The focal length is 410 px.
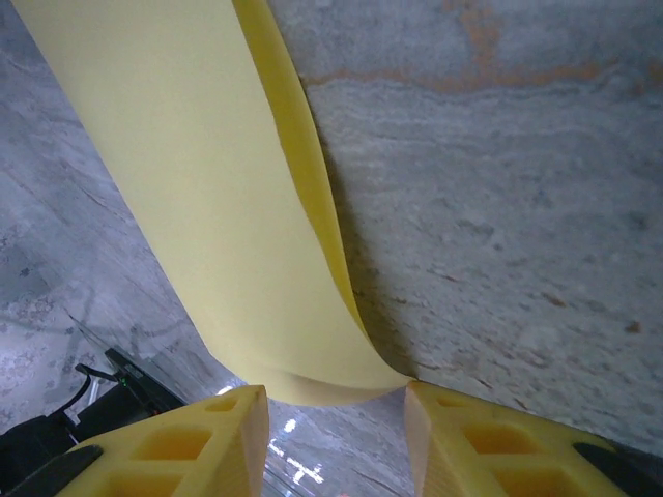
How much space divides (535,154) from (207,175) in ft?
0.23

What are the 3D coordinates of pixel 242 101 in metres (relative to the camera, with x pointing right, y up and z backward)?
(-0.016, 0.027, -0.073)

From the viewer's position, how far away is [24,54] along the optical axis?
5.63 inches

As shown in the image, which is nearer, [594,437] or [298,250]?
[594,437]

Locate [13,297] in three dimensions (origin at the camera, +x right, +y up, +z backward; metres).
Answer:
(-0.478, -0.073, -0.600)

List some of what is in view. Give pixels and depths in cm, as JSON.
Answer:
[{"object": "sheet", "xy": [206, 186], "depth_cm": 9.5}]

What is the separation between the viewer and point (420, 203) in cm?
6.4

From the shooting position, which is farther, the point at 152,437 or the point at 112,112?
the point at 112,112

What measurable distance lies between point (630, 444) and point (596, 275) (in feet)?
0.10

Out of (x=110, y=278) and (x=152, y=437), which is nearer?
(x=152, y=437)

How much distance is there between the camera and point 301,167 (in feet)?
0.24

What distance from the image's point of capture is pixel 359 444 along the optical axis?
134 millimetres

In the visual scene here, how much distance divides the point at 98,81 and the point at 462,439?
11.8 centimetres

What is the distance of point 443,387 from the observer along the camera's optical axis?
0.09 m

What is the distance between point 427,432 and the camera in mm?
74

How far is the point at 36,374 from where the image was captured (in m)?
0.63

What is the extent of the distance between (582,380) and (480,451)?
0.02m

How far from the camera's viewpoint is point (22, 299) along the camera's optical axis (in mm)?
608
